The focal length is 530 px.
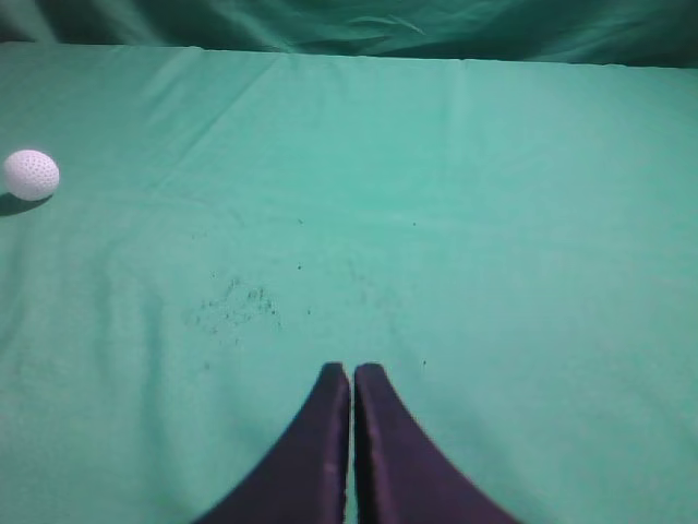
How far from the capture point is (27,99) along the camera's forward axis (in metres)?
0.62

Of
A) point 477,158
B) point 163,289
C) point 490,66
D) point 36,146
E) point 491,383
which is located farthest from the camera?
point 490,66

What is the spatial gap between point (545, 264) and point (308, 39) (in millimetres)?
515

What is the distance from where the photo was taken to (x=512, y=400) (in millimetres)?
274

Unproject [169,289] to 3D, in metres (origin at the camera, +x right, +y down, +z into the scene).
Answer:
(-0.119, 0.031, 0.352)

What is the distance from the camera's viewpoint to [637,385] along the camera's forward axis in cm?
27.6

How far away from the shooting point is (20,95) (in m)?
0.64

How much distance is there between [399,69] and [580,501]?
51.1cm

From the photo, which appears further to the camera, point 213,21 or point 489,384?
point 213,21

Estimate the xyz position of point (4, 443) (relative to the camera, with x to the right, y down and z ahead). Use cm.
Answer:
(-17.2, 10.0, 26.7)

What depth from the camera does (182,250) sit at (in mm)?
383

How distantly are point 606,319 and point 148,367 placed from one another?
26.3 cm

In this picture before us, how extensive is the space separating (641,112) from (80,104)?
1.934ft

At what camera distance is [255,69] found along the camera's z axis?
2.173ft

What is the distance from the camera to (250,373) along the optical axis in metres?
0.29

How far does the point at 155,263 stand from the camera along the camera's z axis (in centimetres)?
37.4

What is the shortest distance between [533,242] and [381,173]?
0.473ft

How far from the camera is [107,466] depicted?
256 mm

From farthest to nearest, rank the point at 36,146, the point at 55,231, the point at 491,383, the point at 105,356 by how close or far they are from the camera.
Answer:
the point at 36,146
the point at 55,231
the point at 105,356
the point at 491,383

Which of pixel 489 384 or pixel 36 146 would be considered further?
pixel 36 146

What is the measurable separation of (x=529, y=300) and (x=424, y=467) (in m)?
0.27

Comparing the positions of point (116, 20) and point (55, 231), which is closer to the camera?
point (55, 231)

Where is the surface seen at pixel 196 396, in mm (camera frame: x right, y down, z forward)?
(-82, 81, 284)
